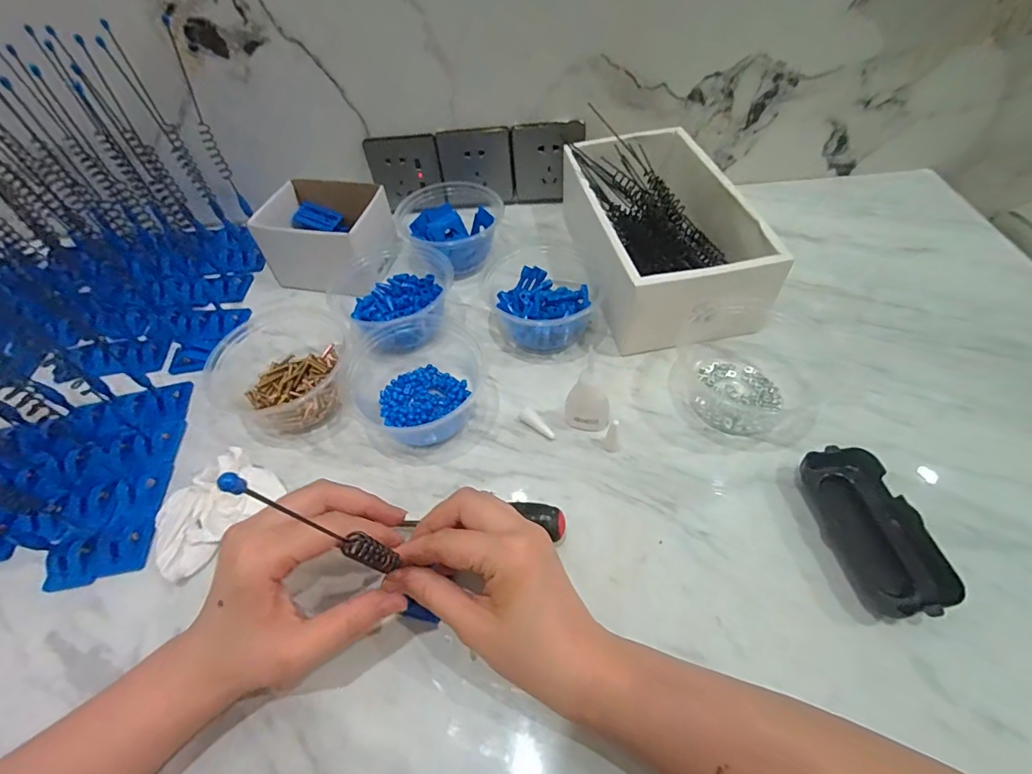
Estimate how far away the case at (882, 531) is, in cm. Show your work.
Edges: (826, 447), (934, 616)
True size ~ 13.7 cm
Size in the image = sqrt((934 - 826)**2 + (616 - 447)**2) = 201 px
Focal length ~ 470 px
Distance = focal length * true size / size in the image = 470 * 13.7 / 201 = 32.0 cm
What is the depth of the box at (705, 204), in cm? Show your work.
Edges: (574, 243), (784, 245)
True size ~ 21.0 cm
Size in the image = sqrt((784 - 574)**2 + (245 - 243)**2) = 210 px
Distance = focal length * true size / size in the image = 470 * 21.0 / 210 = 47.0 cm
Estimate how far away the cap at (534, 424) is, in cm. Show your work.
Edges: (519, 412), (555, 437)
True size ~ 3.7 cm
Size in the image = sqrt((555 - 519)**2 + (437 - 412)**2) = 44 px
Distance = focal length * true size / size in the image = 470 * 3.7 / 44 = 39.5 cm
